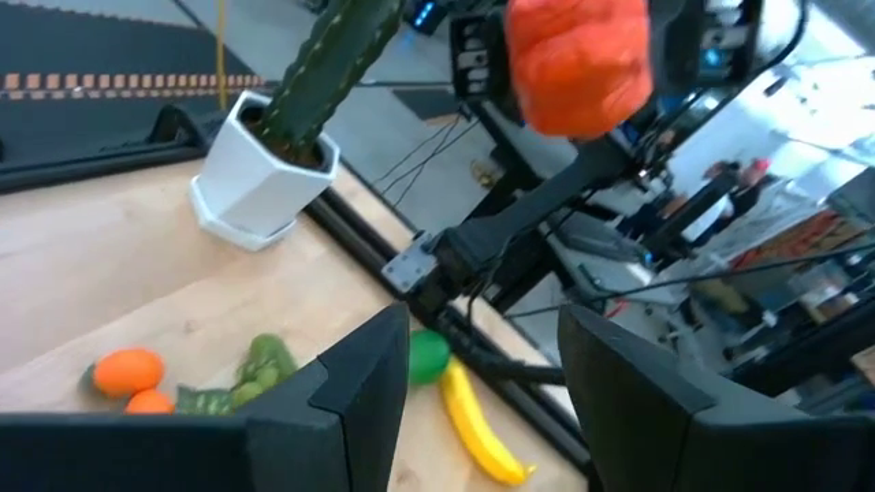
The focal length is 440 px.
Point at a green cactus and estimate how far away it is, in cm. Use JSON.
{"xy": [357, 25], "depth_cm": 40.7}
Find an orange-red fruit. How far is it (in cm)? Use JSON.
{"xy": [129, 371], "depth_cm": 33.5}
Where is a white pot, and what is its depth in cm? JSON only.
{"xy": [253, 192], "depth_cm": 48.2}
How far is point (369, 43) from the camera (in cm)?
42.0
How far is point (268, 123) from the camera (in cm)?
48.3
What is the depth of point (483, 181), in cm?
387.6
